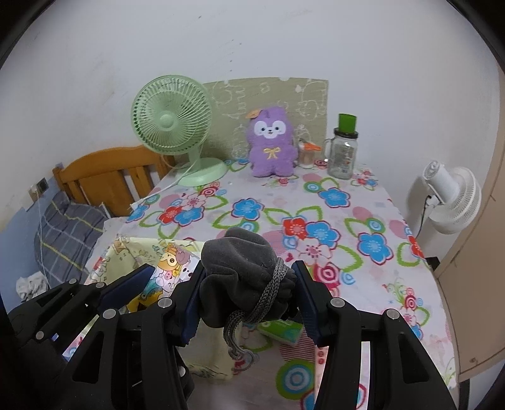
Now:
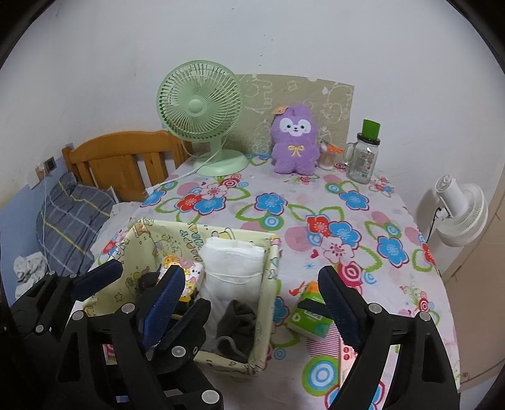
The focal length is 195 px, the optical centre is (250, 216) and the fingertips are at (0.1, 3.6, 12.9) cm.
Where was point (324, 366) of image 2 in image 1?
[298, 370]
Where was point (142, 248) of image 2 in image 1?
[123, 263]
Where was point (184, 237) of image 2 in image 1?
[157, 251]
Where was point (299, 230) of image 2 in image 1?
[274, 234]
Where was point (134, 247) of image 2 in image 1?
[115, 263]
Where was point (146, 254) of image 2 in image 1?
[127, 268]
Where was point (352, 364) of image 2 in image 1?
[324, 366]
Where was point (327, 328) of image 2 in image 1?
[298, 333]
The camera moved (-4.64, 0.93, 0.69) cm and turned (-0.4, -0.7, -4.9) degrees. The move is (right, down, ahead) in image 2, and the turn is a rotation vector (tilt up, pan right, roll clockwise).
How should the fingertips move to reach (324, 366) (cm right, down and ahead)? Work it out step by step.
In image 1: (298, 370)
Lens distortion: too large to triangulate
Estimated depth ≈ 17.5 cm
Right of the camera ≈ 9.2 cm
Down from the camera ≈ 18.8 cm
Offset = (right, down, depth) - fingertips = (9.2, 18.8, 17.5) - (0.1, 3.6, 12.9) = (9.1, 15.2, 4.6) cm
Between the fingers? no
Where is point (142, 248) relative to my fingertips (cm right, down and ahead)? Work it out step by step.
In image 1: (123, 263)
Lens distortion: too large to triangulate
Estimated depth ≈ 24.7 cm
Right of the camera ≈ -15.6 cm
Down from the camera ≈ 4.6 cm
Offset = (right, down, depth) - fingertips = (-15.6, 4.6, 24.7) - (0.1, 3.6, 12.9) = (-15.7, 1.0, 11.8) cm
Between the fingers? no
